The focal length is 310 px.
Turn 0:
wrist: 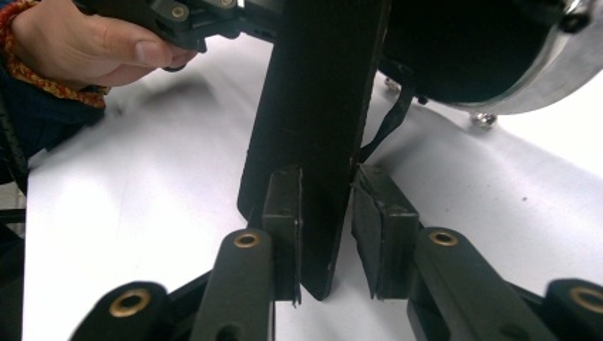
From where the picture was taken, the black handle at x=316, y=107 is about 9.4 cm away.
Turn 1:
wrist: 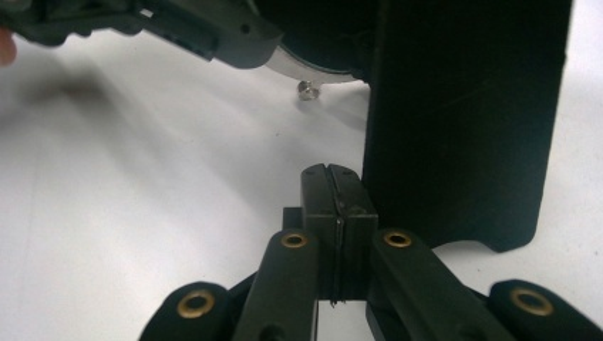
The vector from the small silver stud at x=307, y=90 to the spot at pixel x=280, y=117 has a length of 2.3 cm.
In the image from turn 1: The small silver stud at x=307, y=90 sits 16.8 cm from the camera.
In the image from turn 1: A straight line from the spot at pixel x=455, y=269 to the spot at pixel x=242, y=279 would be 7.9 cm long.
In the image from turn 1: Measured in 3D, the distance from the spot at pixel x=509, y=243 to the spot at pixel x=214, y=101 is 15.3 cm.
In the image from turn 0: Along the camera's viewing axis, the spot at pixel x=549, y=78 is 9.3 cm out.
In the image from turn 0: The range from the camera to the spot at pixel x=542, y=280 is 11.6 cm.
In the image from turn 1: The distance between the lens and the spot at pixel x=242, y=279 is 11.8 cm.
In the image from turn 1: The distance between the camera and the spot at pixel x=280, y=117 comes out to 16.1 cm.
